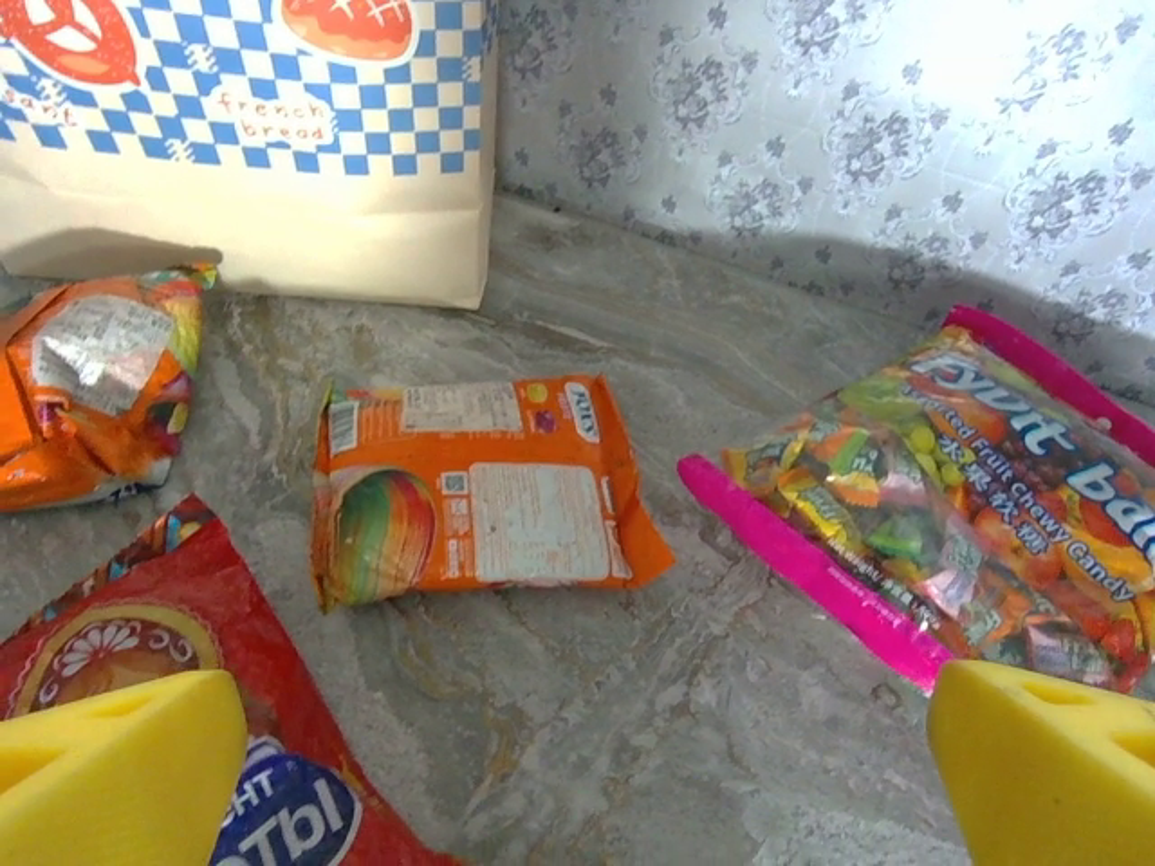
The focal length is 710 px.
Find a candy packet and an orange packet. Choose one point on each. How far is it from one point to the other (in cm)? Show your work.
Candy packet: pixel (960, 504), depth ≈ 33.5 cm
Orange packet: pixel (491, 486), depth ≈ 32.9 cm
Difference across the image ≈ 22.4 cm
Depth difference = 33.5 - 32.9 = 0.6 cm
Distance = √(difference across the image² + depth difference²) = √(22.4² + 0.6²) = 22.4 cm
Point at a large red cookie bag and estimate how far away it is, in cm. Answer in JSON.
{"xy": [174, 605], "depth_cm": 26.7}
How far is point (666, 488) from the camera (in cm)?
38.1
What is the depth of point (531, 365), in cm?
42.1
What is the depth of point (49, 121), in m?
0.32
